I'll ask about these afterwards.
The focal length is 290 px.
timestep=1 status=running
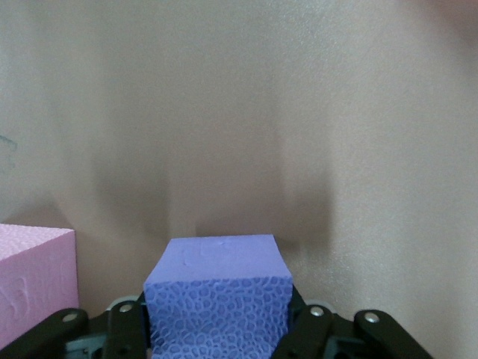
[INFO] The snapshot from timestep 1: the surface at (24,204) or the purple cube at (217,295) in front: the purple cube at (217,295)
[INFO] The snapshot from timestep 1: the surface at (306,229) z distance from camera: 16.9 cm
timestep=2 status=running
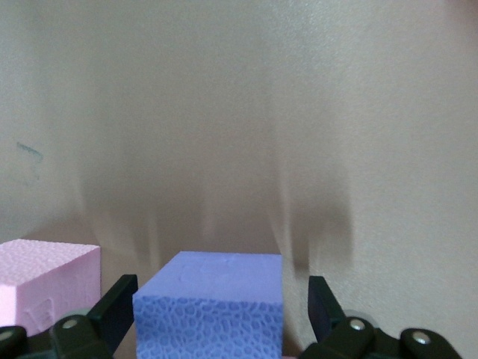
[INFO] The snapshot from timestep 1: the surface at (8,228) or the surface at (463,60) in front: the surface at (463,60)
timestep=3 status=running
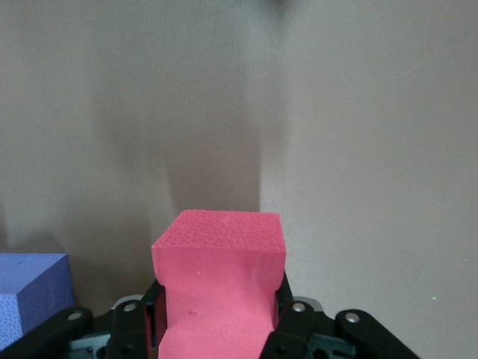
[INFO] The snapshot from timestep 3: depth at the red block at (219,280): 13.0 cm
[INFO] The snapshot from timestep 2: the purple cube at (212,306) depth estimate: 11.0 cm
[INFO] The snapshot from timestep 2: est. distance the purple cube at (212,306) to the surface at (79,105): 14.5 cm
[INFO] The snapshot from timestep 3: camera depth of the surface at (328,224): 24.3 cm
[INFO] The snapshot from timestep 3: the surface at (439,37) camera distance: 21.1 cm
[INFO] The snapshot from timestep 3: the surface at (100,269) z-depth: 25.0 cm
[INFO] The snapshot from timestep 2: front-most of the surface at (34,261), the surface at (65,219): the surface at (34,261)
